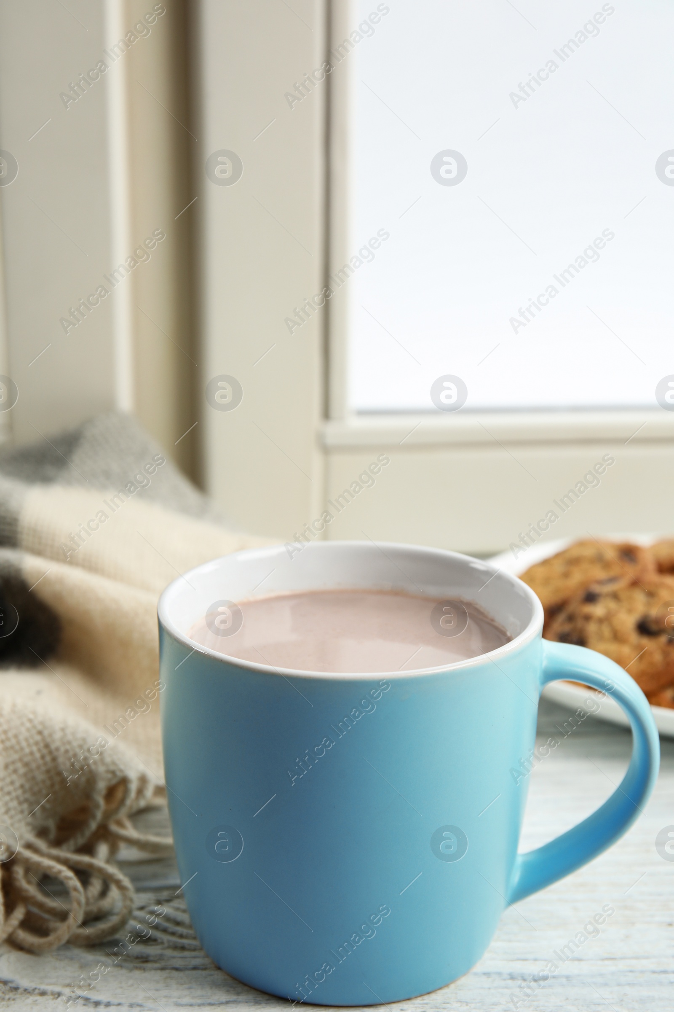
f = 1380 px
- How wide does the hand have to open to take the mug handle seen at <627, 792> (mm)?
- Roughly 35 mm.
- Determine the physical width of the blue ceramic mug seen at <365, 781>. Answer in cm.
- About 10.4 cm across.
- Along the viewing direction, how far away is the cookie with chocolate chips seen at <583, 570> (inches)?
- It's roughly 18.7 in from the lens.
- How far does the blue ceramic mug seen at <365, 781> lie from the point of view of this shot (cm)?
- Its depth is about 29.6 cm.
